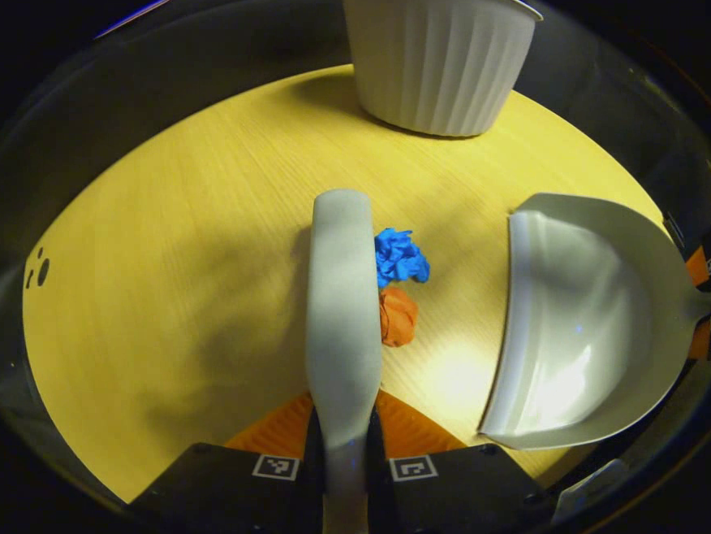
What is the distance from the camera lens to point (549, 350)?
14.0 cm

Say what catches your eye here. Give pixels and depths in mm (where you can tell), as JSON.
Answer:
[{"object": "round pale-wood desktop", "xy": [213, 221], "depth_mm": 191}, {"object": "ribbed white garbage bin", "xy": [435, 55]}]

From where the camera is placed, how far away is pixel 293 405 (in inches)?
4.49

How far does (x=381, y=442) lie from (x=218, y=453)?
0.212 ft

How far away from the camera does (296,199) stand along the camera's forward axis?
0.20 metres

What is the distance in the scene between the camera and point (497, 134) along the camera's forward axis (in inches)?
9.73

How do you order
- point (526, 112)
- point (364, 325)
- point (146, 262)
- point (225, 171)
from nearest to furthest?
1. point (364, 325)
2. point (146, 262)
3. point (225, 171)
4. point (526, 112)

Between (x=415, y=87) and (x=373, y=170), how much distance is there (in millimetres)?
105

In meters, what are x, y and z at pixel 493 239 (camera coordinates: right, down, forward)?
(0.109, -0.025, 0.185)

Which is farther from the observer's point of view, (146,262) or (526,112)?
(526,112)

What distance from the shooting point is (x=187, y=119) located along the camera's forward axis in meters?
0.27

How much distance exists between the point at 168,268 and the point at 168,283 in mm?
15

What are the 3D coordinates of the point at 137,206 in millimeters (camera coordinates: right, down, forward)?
(-236, -79, 202)

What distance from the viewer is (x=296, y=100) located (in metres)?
0.28

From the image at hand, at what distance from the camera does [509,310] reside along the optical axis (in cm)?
15.9

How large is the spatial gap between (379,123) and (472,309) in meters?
0.24

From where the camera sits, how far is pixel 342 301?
0.12 m

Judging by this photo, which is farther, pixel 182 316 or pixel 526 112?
pixel 526 112
